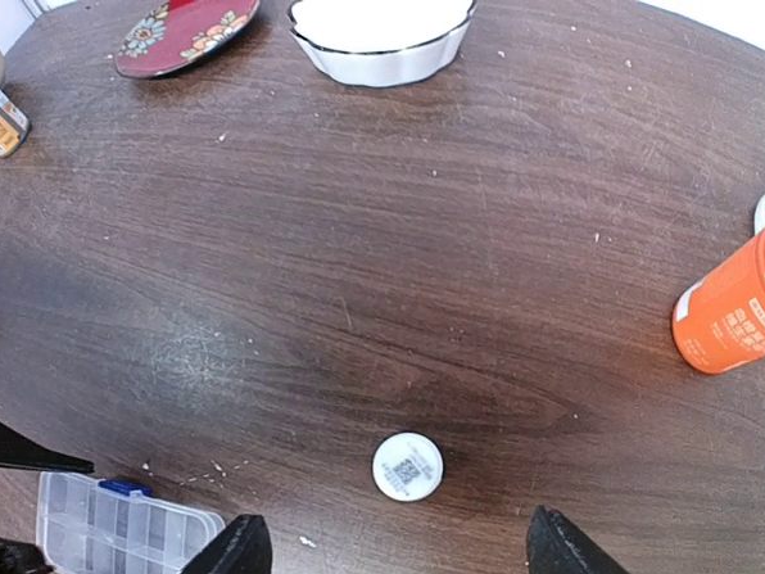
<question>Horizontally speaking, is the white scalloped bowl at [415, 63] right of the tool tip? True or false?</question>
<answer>True.</answer>
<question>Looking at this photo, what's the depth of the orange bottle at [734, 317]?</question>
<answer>Around 0.158 meters.</answer>
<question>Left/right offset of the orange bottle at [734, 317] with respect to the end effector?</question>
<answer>0.157 meters right.</answer>
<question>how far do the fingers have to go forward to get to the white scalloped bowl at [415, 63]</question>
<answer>Around 0.247 meters.</answer>
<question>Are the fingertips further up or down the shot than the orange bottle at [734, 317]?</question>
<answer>Down.</answer>
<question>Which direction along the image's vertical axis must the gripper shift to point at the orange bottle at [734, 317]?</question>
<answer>Up.</answer>
